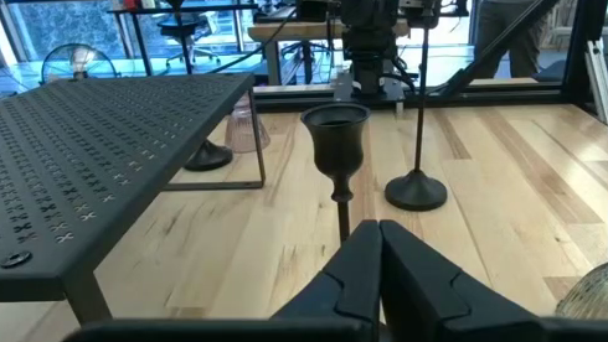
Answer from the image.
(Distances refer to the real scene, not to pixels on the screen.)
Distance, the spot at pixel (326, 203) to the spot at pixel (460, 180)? roughly 16.8 centimetres
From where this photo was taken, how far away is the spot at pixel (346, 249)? roughly 8.5 centimetres
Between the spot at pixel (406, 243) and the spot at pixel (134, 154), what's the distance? roughly 22.0 centimetres
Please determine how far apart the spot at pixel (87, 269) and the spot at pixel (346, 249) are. roughly 13.5 centimetres
